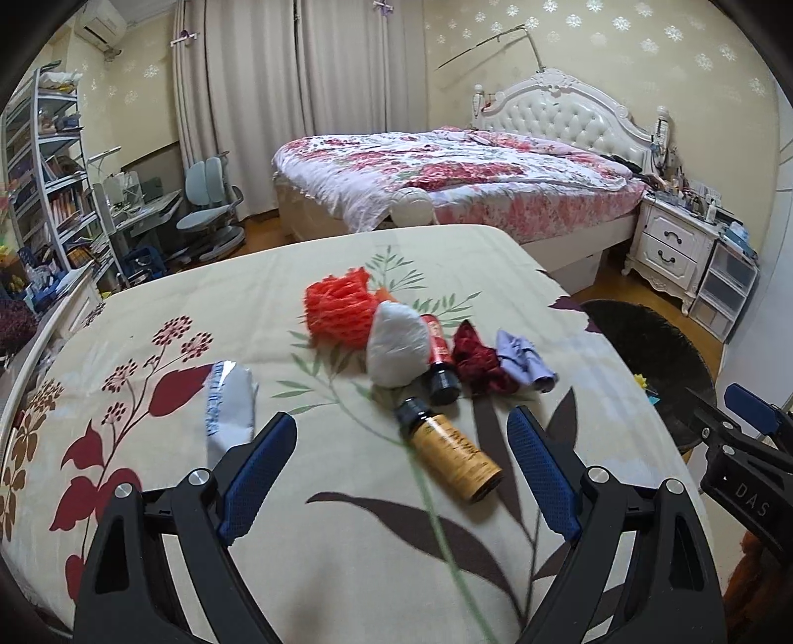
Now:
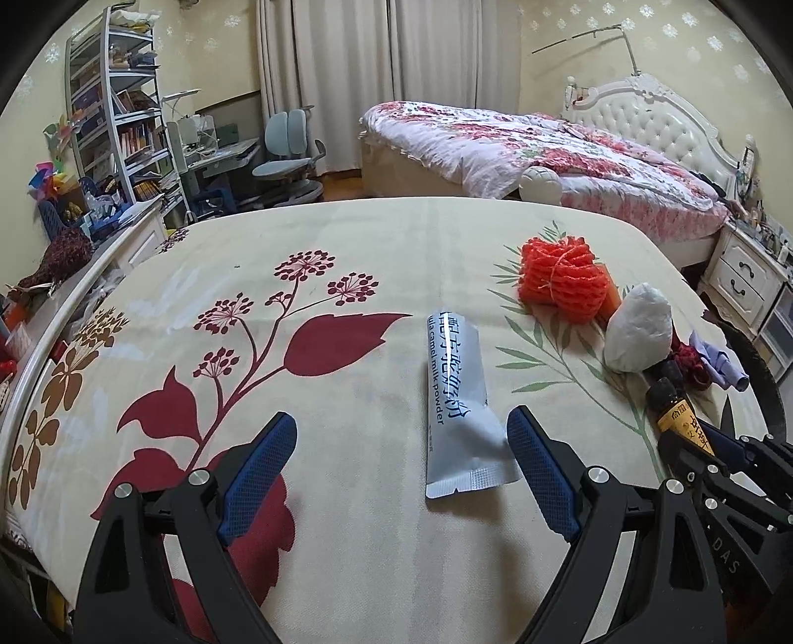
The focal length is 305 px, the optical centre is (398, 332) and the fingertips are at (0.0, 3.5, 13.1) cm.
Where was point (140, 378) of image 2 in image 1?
[72, 430]
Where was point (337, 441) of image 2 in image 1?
[168, 460]
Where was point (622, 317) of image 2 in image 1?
[370, 338]
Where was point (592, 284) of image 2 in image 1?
[348, 313]
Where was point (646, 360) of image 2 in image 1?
[397, 375]
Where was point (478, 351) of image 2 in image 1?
[245, 388]
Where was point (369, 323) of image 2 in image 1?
[197, 373]
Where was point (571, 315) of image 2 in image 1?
[347, 342]
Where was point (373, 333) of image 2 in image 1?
[198, 381]
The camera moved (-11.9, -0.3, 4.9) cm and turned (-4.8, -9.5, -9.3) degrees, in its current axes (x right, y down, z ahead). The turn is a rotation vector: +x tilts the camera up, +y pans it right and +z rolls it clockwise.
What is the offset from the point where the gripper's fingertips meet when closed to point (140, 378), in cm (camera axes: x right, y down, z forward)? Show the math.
In image 1: (72, 430)
Lens distortion: too large to triangulate
Estimated depth ~ 17.2 cm
Right of the camera ~ -20.2 cm
Down from the camera ~ 3.6 cm
From the fingertips = (right, down, depth) - fingertips = (-20.2, 3.6, 17.2) - (0.0, 3.5, 13.1) = (-20.2, 0.1, 4.1) cm
Between the fingers? no
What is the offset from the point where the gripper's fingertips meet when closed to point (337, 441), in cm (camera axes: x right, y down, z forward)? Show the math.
In image 1: (168, 460)
Lens distortion: too large to triangulate
Estimated depth ~ 14.3 cm
Right of the camera ~ -3.0 cm
Down from the camera ~ 5.4 cm
From the fingertips = (right, down, depth) - fingertips = (-3.0, 5.4, 14.3) - (0.0, 3.5, 13.1) = (-3.0, 1.9, 1.2) cm
Between the fingers? no
